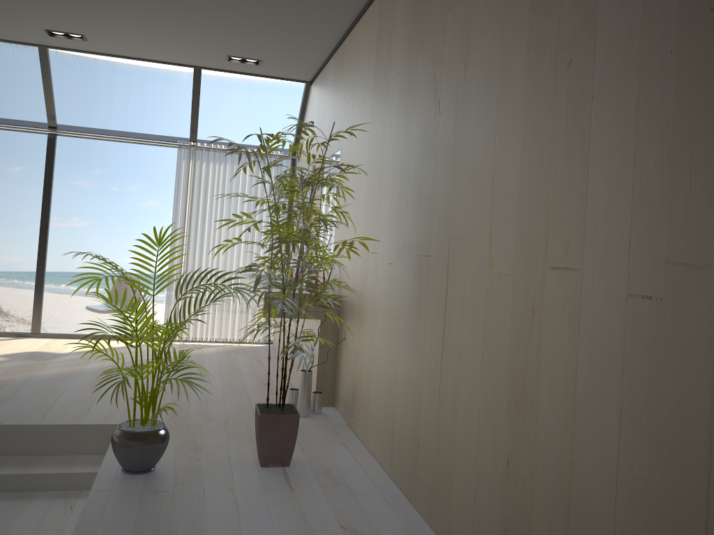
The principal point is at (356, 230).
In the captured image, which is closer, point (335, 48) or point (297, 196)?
point (297, 196)

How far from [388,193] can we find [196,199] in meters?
3.62

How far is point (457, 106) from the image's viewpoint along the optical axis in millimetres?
2554

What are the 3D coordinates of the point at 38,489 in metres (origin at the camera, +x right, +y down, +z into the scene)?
(-1.64, 1.34, 3.19)

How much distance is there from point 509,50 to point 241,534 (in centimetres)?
202

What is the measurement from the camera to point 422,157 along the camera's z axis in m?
2.90

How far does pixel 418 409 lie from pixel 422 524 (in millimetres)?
457

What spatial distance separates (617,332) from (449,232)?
1.10 metres

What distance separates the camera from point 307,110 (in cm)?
636

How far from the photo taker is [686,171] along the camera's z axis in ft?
4.33

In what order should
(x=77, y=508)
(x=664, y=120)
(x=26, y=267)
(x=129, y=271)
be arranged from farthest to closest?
1. (x=129, y=271)
2. (x=26, y=267)
3. (x=77, y=508)
4. (x=664, y=120)

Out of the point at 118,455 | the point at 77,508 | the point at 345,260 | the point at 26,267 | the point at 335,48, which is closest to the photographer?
the point at 118,455

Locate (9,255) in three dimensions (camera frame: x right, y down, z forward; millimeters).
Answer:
(-8398, 600, 14913)

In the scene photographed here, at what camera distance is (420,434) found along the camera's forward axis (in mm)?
2672

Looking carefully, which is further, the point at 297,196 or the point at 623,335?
the point at 297,196

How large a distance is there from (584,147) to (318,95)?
4.35m

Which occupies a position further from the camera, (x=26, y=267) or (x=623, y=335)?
(x=26, y=267)

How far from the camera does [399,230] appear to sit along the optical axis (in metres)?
3.15

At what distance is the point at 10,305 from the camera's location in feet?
49.0

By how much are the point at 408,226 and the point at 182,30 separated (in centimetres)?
300

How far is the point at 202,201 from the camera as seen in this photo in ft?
21.3

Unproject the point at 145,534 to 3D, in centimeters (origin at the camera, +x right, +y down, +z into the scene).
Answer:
(-78, 112, 226)

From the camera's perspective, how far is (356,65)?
436cm
